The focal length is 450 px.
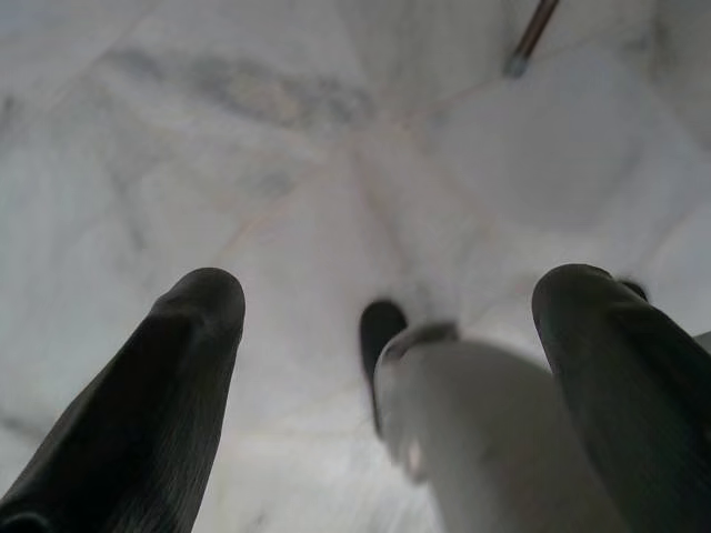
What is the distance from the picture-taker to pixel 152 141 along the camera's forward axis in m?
0.60

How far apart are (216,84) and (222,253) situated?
0.731ft

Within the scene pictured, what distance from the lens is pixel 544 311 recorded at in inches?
3.89

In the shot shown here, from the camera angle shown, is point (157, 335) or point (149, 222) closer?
point (157, 335)

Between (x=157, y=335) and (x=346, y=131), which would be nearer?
(x=157, y=335)

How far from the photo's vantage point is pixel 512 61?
1.877 feet

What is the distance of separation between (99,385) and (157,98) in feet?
2.06

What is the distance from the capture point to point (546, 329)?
0.323ft

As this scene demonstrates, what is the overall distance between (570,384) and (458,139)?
0.54 metres

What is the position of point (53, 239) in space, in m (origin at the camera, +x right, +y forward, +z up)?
(-0.410, 0.602, 0.034)

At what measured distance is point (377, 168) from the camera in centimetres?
59.1

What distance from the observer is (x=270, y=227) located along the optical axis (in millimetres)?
594

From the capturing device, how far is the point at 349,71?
592 millimetres

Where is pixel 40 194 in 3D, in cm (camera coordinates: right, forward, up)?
(-42.7, 60.1, 9.4)

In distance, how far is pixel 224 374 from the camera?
0.09 m

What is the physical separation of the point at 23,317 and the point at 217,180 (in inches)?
12.60

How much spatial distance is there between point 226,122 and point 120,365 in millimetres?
583

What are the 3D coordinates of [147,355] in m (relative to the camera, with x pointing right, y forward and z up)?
(-0.032, 0.067, -0.014)

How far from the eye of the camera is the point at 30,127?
60.1 cm

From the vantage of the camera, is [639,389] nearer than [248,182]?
Yes

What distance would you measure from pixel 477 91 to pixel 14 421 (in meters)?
0.76
